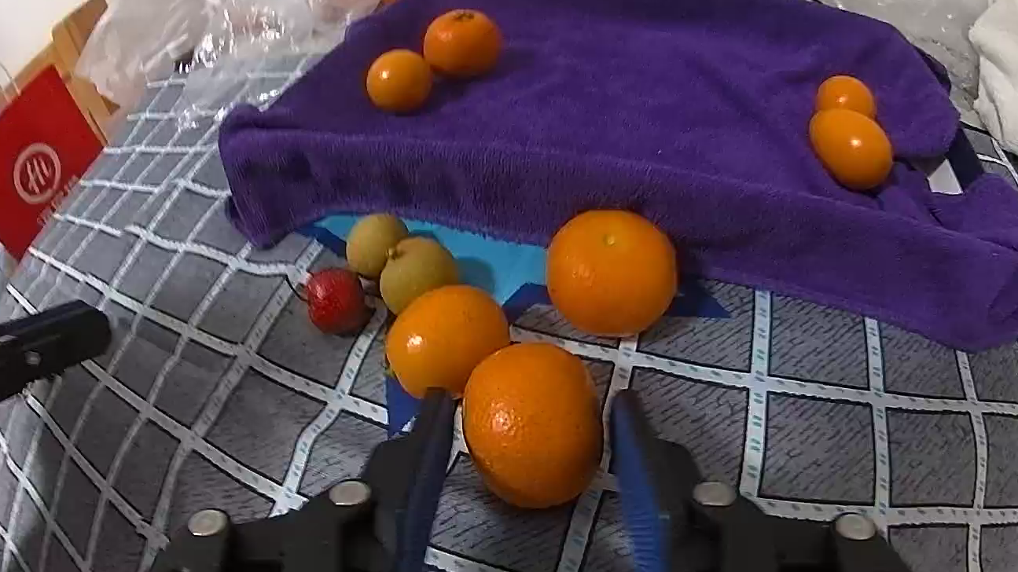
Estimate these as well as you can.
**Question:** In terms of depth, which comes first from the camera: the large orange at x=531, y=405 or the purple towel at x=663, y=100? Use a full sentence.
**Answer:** In this photo, of the large orange at x=531, y=405 and the purple towel at x=663, y=100, the one closer to the camera is the large orange.

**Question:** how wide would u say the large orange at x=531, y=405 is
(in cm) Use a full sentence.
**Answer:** A grasp on the large orange at x=531, y=405 requires a jaw opening of about 3.1 cm.

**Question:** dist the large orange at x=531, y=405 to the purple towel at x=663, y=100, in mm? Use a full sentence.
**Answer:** Measured point to point, the large orange at x=531, y=405 and the purple towel at x=663, y=100 are 176 mm apart.

